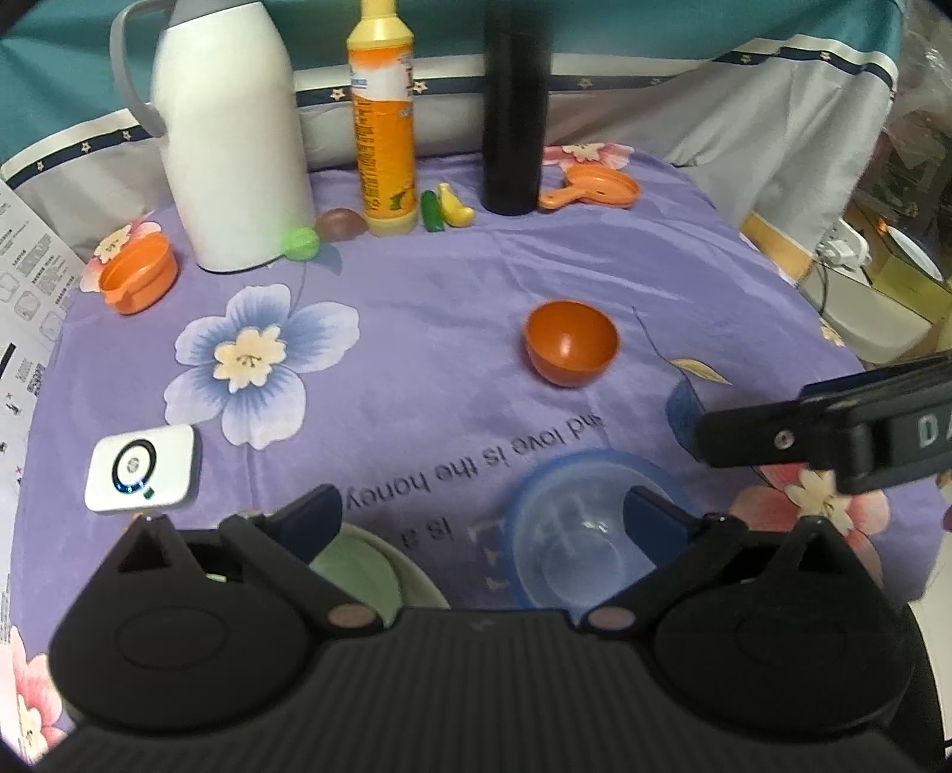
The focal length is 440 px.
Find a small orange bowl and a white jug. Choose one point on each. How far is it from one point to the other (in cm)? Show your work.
Small orange bowl: at (569, 342), depth ≈ 31.9 cm
White jug: at (229, 131), depth ≈ 28.6 cm
Offset in the image plane ≈ 33.4 cm
Depth offset = 31.9 − 28.6 = 3.3 cm
Distance = √(offset in the image plane² + depth offset²) = √(33.4² + 3.3²) = 33.6 cm
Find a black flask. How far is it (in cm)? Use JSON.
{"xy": [514, 107], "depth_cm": 36.5}
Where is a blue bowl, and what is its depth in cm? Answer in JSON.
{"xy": [570, 535], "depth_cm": 24.2}
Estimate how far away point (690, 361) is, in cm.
32.8
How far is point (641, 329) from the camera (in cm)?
34.8
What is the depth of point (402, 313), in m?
0.35
